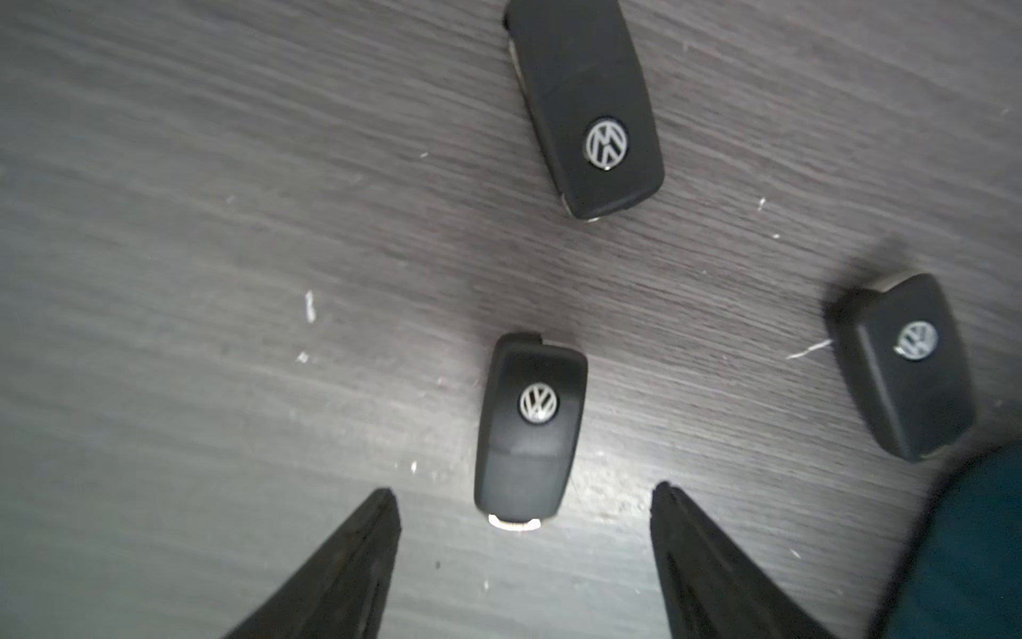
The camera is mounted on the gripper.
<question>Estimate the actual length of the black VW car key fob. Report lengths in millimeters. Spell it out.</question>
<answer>Sixty-two millimetres.</answer>
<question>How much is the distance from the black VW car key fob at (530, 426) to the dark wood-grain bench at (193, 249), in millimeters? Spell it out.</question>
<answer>One hundred twenty-four millimetres.</answer>
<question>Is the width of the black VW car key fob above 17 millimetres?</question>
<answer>Yep.</answer>
